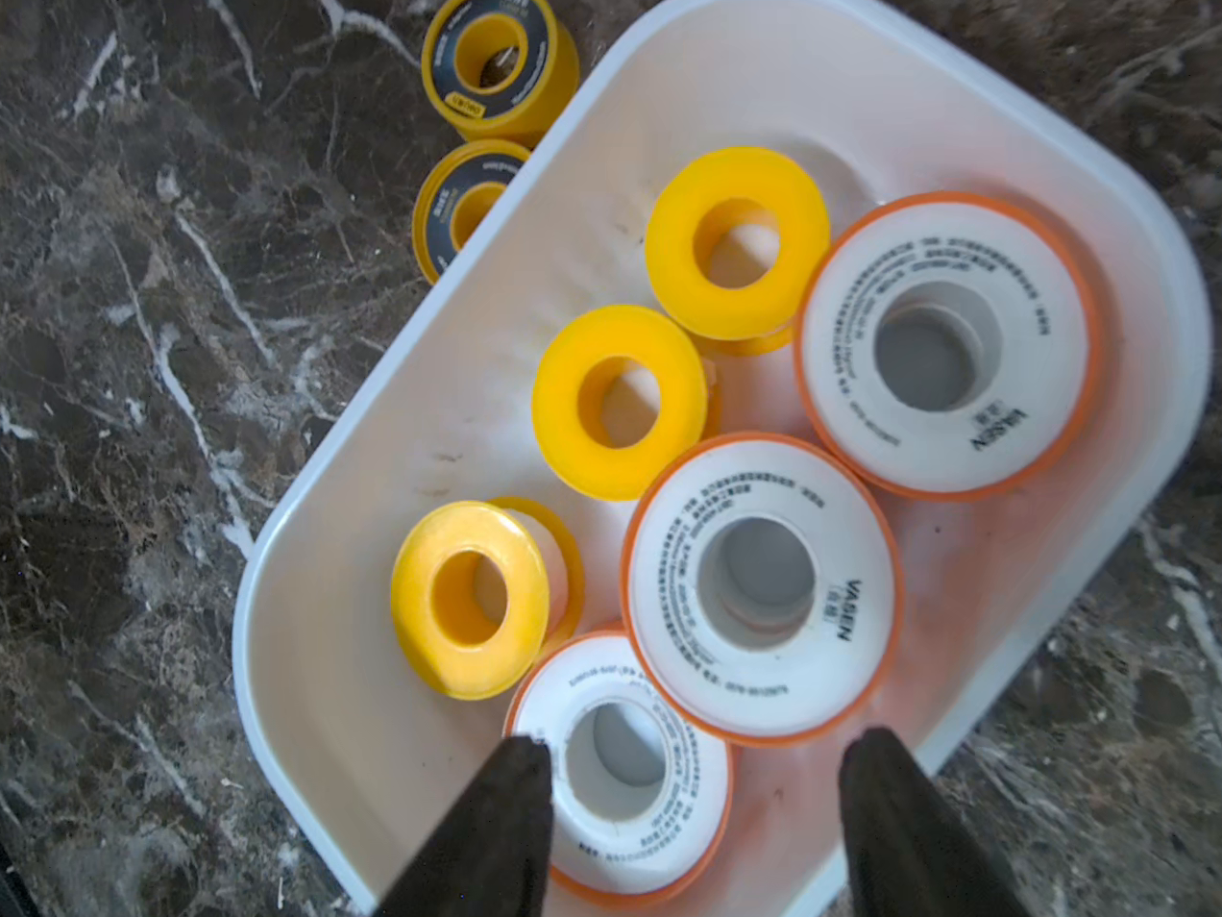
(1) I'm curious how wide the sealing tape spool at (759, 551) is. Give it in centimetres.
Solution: 7.1 centimetres
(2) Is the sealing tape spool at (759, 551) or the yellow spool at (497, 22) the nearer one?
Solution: the sealing tape spool
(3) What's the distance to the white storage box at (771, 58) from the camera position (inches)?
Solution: 7.3 inches
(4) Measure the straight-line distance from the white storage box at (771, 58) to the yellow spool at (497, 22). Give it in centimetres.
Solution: 11.6 centimetres
